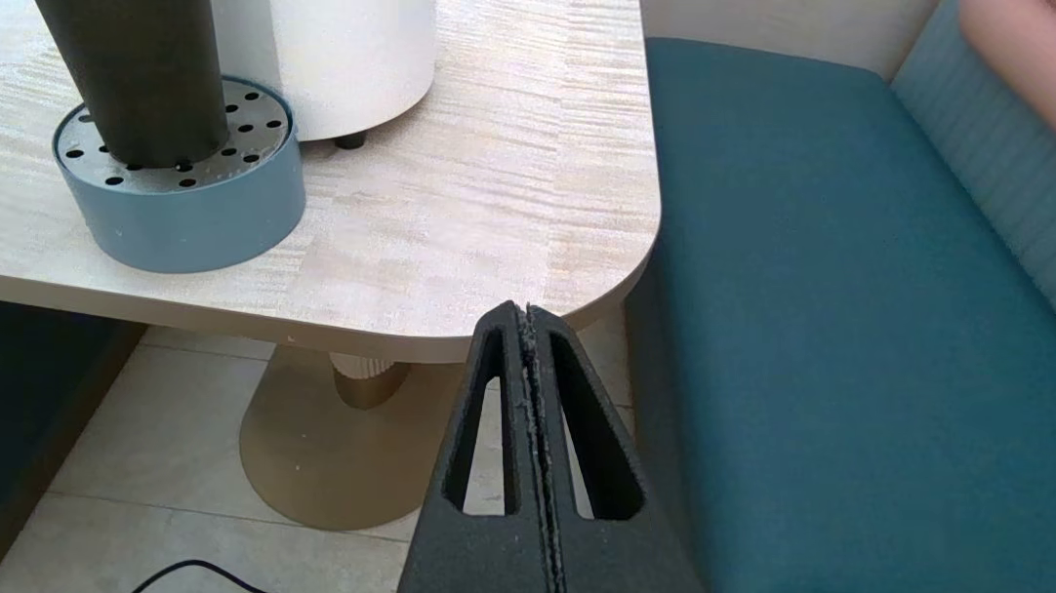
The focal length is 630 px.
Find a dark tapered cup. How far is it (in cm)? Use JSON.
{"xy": [133, 78], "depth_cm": 27.8}
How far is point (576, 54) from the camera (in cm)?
49.5
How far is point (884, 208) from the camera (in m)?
0.902
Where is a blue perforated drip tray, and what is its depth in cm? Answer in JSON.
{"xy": [198, 219], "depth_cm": 30.8}
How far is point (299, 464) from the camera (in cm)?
106.4
